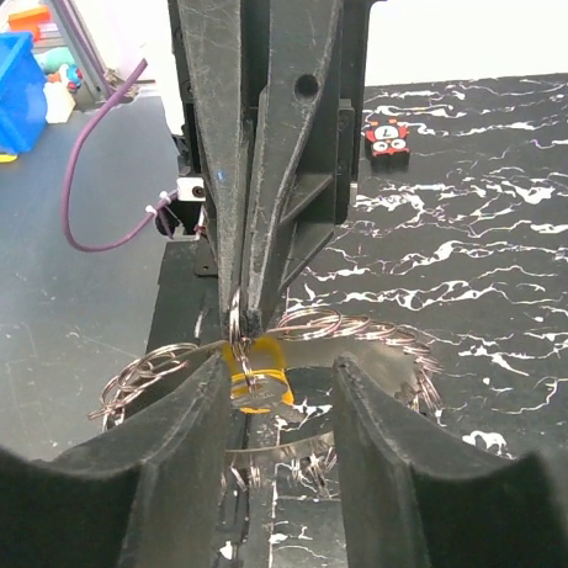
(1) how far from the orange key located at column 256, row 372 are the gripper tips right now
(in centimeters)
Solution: About 1.0 centimeters straight-line.
